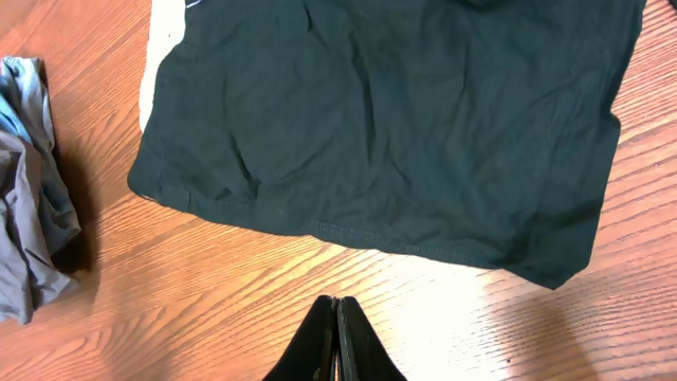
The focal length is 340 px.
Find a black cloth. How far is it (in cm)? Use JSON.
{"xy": [396, 126], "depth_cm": 33.5}
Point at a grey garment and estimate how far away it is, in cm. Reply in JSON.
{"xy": [38, 216], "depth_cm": 44.3}
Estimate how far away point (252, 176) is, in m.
0.38
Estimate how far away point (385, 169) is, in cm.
33.9
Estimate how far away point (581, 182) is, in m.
0.28
